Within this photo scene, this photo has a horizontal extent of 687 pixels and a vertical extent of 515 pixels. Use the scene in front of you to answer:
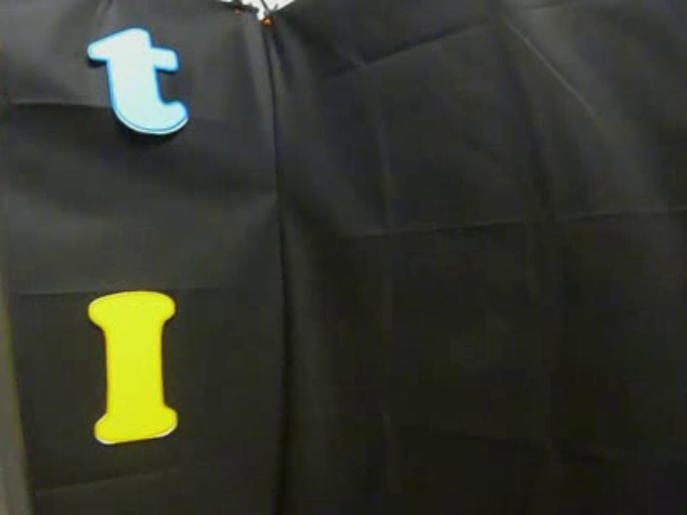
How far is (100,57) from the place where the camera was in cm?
100.3

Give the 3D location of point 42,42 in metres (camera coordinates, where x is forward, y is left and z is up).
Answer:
(0.923, 0.572, 0.541)

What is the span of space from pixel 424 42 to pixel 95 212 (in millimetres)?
741

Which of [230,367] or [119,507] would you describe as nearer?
[119,507]

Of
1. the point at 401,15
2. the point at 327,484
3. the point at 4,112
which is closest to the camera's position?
the point at 4,112

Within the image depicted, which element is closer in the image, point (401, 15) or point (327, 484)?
point (401, 15)

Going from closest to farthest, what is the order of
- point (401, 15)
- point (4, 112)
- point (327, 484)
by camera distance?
point (4, 112) → point (401, 15) → point (327, 484)

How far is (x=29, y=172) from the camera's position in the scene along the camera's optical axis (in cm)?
86.5

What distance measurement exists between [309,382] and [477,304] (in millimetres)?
458

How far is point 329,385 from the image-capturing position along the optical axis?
1.111 metres

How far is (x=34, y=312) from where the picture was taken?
0.836 metres

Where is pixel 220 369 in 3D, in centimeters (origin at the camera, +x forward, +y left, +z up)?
(109.4, 25.3, -26.8)

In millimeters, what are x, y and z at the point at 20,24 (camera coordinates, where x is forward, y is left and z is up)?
(895, 611, 595)

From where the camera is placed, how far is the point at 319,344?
114.3 centimetres

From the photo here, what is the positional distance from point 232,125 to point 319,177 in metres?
0.246

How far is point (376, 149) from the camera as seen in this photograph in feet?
3.439

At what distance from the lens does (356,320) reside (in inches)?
42.41

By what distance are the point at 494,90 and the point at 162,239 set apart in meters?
0.720

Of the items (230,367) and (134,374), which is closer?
(134,374)

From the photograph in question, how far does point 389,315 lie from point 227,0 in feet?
3.269

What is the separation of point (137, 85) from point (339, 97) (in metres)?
0.432

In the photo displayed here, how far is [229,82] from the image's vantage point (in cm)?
121.6

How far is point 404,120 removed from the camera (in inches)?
39.05
